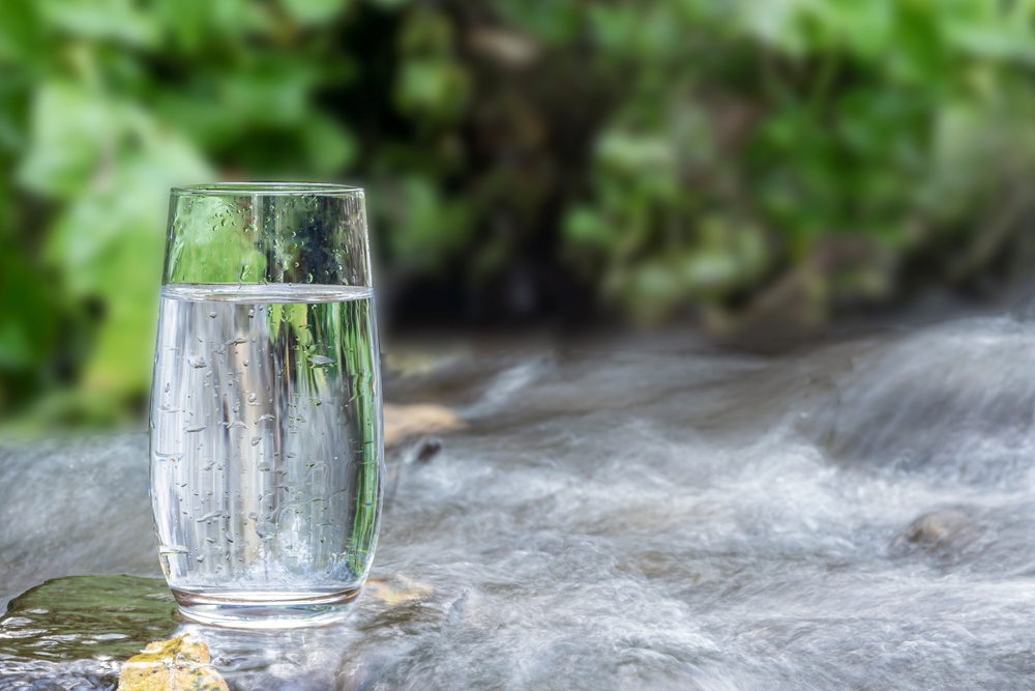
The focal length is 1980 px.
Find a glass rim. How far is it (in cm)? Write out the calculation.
Position in the image: (265, 189)
Opposite edges: (170, 191), (362, 189)
Size in the image = sqrt((362 - 170)**2 + (191 - 189)**2) = 192 px
Real size ~ 6.4 cm
Distance = focal length * real size / size in the image = 1980 * 6.4 / 192 = 66.0 cm
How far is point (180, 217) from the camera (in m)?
0.654
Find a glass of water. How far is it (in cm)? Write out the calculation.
Position in the image: (265, 404)
Opposite edges: (265, 625), (268, 183)
Size in the image = sqrt((268 - 265)**2 + (625 - 183)**2) = 442 px
Real size ~ 14.3 cm
Distance = focal length * real size / size in the image = 1980 * 14.3 / 442 = 64.1 cm
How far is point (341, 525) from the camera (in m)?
0.643
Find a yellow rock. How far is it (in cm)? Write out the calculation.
Position in the image: (417, 421)
Opposite edges: (385, 424), (462, 420)
Size in the image = sqrt((462 - 385)**2 + (424 - 420)**2) = 77 px
Real size ~ 3.4 cm
Distance = focal length * real size / size in the image = 1980 * 3.4 / 77 = 87.4 cm
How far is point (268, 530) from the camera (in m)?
0.635
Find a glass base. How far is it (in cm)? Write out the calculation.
Position in the image: (265, 608)
Opposite edges: (180, 608), (350, 608)
Size in the image = 350 - 180 = 170 px
Real size ~ 5.5 cm
Distance = focal length * real size / size in the image = 1980 * 5.5 / 170 = 64.1 cm
